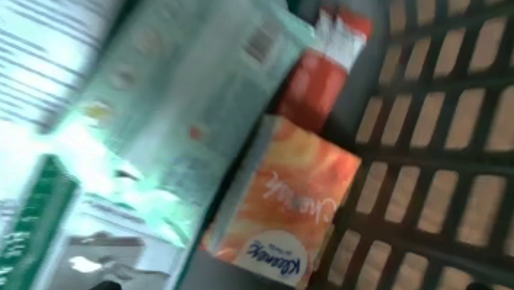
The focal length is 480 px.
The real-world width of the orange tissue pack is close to 2.1 inches.
